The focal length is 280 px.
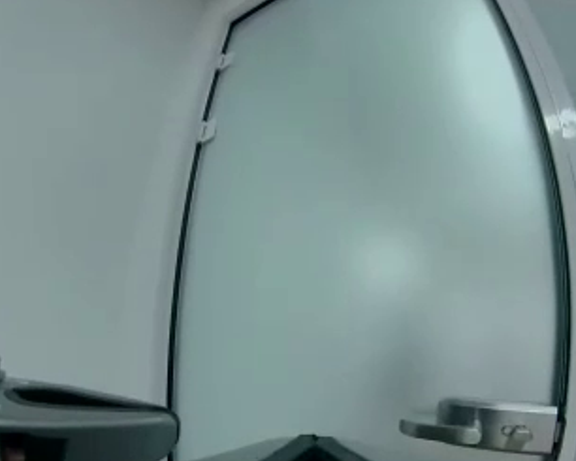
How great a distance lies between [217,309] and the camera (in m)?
0.667

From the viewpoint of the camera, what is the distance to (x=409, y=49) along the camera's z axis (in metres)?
0.570

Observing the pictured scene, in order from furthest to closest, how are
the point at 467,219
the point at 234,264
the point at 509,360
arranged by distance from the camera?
the point at 234,264 > the point at 467,219 > the point at 509,360

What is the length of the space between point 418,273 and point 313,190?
0.917 feet

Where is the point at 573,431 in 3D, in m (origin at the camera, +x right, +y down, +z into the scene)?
(0.350, 0.224, 0.187)

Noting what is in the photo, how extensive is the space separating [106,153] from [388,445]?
1.030 m

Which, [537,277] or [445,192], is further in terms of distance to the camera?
[445,192]

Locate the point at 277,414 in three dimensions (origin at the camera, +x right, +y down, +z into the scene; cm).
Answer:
(-2.8, 35.9, 48.2)

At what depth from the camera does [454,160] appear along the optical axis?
438mm

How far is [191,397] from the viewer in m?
0.642

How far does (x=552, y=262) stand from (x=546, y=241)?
3.1 cm

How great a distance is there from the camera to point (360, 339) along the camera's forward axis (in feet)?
1.438

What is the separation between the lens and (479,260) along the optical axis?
36.7cm

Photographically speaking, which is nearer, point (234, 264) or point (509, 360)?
point (509, 360)

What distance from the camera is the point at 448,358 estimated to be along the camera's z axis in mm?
345

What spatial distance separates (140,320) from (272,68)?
2.689ft

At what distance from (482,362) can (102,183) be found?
39.41 inches

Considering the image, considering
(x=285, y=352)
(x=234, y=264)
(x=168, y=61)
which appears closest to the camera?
(x=285, y=352)

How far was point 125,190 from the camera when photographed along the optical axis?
82.3cm

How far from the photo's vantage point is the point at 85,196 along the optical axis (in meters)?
0.754

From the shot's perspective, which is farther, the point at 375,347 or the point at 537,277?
the point at 375,347

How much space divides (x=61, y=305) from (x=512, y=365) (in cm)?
98.1

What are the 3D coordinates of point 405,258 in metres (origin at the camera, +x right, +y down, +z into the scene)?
(0.191, 0.041, 0.438)
